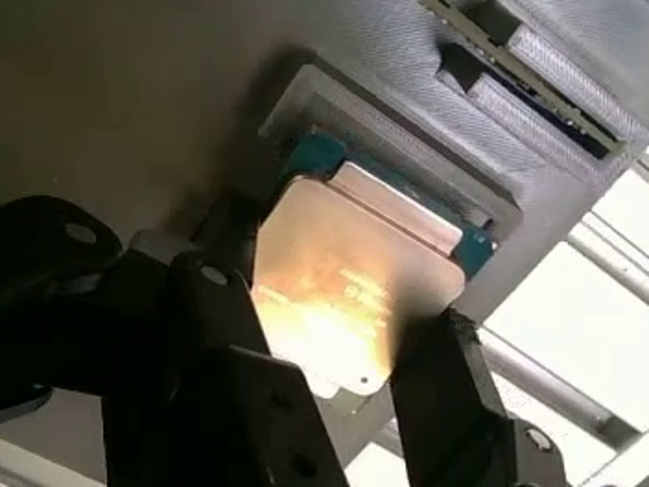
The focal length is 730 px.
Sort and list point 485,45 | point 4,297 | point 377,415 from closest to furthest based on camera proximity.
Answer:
1. point 4,297
2. point 485,45
3. point 377,415

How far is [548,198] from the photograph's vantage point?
0.551ft

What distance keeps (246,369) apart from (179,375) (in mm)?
15

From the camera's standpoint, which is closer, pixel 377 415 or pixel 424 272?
pixel 424 272

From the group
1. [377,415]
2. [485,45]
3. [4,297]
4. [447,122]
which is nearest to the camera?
[4,297]

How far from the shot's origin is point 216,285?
0.11 metres

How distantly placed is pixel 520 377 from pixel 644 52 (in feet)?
0.30

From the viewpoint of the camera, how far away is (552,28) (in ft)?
0.50

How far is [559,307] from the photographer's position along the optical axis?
0.627 feet

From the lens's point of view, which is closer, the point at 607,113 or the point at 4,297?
the point at 4,297

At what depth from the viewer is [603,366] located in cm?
20.0

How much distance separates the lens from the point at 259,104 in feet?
0.52

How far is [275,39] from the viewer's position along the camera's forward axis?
15.3cm

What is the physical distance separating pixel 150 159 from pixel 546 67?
0.276 ft

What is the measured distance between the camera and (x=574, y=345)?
7.75 inches

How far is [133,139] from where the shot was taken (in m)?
0.16

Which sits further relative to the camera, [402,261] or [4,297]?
[402,261]

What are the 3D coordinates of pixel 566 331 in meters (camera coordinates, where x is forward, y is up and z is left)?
(0.195, -0.024, -0.065)

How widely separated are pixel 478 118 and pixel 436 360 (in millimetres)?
53

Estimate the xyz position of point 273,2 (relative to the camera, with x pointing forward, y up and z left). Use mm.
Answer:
(149, 47, 10)

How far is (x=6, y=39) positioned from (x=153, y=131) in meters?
0.03

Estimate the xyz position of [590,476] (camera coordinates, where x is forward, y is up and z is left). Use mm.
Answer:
(219, -72, -82)

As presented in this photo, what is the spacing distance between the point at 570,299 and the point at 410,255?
68mm
